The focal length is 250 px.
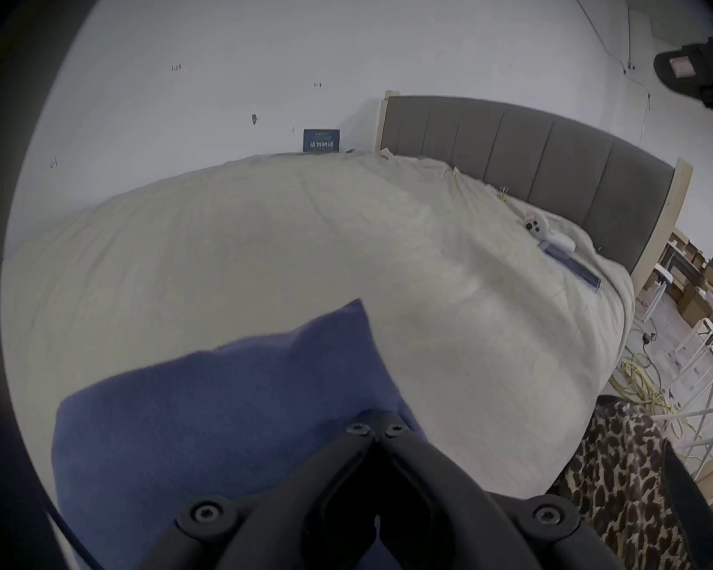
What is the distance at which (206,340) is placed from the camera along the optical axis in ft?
0.611

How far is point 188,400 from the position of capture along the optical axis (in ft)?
0.429

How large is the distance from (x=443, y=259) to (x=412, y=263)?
0.052m

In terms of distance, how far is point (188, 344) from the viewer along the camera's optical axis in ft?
0.587

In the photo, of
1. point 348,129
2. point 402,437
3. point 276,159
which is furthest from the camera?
point 348,129

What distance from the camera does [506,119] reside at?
513mm

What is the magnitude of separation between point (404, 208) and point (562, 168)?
1.400 feet

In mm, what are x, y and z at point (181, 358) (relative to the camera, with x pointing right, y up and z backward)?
(-136, -53, -157)

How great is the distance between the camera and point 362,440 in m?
0.080

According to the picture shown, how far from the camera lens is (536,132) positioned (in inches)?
17.68

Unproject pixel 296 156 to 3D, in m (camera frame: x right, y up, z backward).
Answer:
(-0.233, 0.489, -0.859)

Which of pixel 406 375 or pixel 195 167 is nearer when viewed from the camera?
pixel 406 375

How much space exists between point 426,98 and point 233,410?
1.074 metres

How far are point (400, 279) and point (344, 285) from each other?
6.5cm

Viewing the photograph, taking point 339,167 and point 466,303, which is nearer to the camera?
point 466,303

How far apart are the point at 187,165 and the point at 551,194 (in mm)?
1270

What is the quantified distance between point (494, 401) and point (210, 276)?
0.305 metres

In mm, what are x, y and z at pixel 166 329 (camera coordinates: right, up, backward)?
(-178, -37, -187)

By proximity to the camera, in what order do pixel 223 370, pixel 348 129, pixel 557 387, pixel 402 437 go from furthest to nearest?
pixel 348 129, pixel 557 387, pixel 223 370, pixel 402 437

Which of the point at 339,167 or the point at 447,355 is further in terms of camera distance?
the point at 339,167

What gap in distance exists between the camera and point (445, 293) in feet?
0.868

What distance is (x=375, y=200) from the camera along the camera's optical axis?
0.460 meters

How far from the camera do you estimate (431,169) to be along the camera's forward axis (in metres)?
0.745
